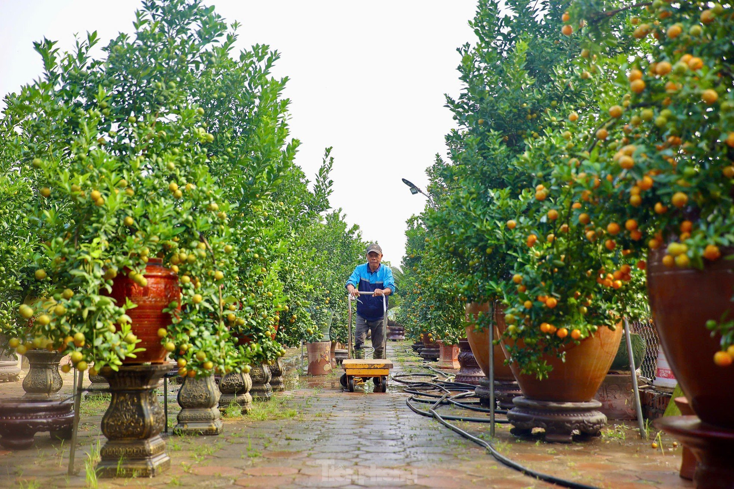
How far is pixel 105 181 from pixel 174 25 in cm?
213

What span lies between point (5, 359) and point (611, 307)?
38.1ft

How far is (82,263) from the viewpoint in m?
3.17

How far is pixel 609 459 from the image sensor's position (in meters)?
4.03

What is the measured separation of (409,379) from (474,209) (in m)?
6.91

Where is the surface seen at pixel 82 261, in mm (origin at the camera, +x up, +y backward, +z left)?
(-98, -3172, 1644)

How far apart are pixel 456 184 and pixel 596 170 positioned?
4641 millimetres

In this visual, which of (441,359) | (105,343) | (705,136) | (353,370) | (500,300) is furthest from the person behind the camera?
(441,359)

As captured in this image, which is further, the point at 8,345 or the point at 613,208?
the point at 8,345

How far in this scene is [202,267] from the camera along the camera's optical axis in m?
3.82

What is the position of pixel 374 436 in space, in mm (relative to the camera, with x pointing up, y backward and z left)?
(-1782, -5098, -68)

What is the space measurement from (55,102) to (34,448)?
9.38 ft

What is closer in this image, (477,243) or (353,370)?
(477,243)

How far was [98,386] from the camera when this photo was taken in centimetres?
782

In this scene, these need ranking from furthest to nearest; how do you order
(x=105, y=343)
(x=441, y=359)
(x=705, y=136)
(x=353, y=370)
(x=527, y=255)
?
(x=441, y=359), (x=353, y=370), (x=527, y=255), (x=105, y=343), (x=705, y=136)

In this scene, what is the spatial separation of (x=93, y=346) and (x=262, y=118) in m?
3.35

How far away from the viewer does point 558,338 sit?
3807mm

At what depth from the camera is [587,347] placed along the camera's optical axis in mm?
4598

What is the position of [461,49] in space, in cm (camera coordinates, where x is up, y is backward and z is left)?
(213, -599, -103)

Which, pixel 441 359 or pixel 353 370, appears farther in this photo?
pixel 441 359

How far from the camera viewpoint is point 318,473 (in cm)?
368

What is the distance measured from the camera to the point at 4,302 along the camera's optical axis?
5.14 meters

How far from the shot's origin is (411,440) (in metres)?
4.90
